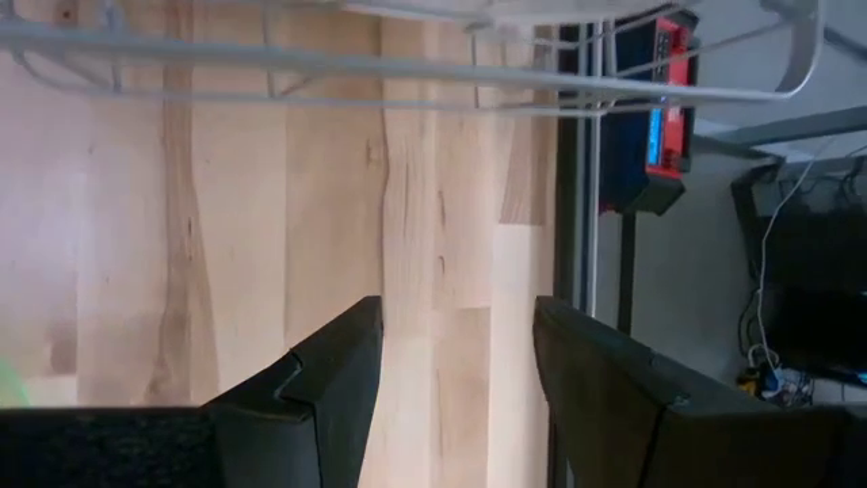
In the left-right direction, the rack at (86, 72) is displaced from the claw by 161 mm to the left.
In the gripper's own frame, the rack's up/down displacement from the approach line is 57 mm up.
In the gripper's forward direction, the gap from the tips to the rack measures 108 mm.
